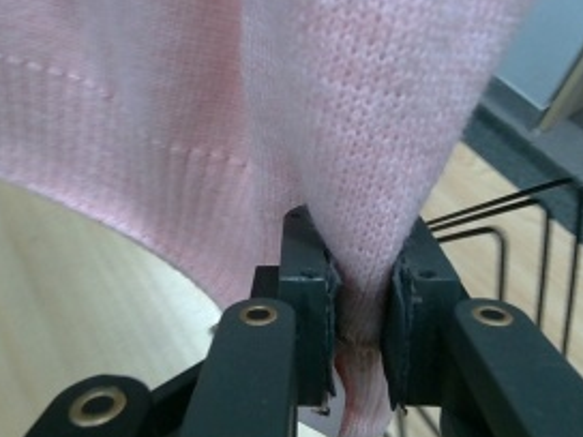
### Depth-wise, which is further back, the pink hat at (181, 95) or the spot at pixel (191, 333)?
The spot at pixel (191, 333) is further.

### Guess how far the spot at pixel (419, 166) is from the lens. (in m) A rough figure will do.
Estimated at 0.08 m.

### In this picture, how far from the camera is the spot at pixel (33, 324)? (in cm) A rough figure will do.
It's 34 cm away.

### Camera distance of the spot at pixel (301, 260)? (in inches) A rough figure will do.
Roughly 3 in.

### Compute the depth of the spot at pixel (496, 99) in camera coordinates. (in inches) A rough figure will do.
The spot at pixel (496, 99) sits about 58 in away.

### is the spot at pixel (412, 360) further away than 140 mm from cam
No.

